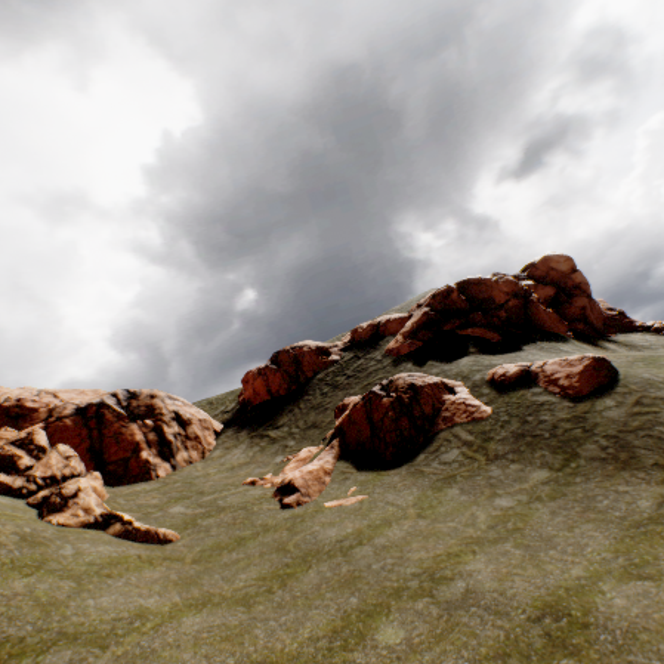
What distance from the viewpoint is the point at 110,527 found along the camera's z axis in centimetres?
1573

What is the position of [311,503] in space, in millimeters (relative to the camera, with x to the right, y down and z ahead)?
(-769, 6517, 17538)

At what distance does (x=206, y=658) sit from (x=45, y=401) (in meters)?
23.3

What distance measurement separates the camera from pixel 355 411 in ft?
75.1

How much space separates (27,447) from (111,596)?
10.6 metres

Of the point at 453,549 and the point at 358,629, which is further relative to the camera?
the point at 453,549

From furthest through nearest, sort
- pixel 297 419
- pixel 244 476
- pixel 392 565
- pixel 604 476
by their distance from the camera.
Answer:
pixel 297 419
pixel 244 476
pixel 604 476
pixel 392 565

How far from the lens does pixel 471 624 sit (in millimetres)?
8966

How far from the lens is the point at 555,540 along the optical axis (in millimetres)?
11681

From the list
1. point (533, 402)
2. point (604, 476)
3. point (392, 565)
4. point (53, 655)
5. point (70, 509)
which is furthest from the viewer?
point (533, 402)

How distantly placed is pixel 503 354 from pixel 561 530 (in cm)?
1431

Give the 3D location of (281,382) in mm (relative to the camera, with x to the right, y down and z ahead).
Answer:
(-3535, 3694, 33335)

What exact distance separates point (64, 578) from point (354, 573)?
7497mm

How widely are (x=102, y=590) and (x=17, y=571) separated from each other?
2.32m

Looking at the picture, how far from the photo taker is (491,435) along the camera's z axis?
18.3m

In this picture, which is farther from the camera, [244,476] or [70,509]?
[244,476]

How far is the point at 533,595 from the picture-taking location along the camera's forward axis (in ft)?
30.7

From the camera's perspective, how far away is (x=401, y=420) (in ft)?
68.1

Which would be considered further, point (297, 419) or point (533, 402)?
point (297, 419)

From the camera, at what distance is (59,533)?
14459 mm

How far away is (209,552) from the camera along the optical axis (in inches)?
565

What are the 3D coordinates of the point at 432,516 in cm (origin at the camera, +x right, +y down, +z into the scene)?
(312, 577, 1439)

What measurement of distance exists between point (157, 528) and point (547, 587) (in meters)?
12.0
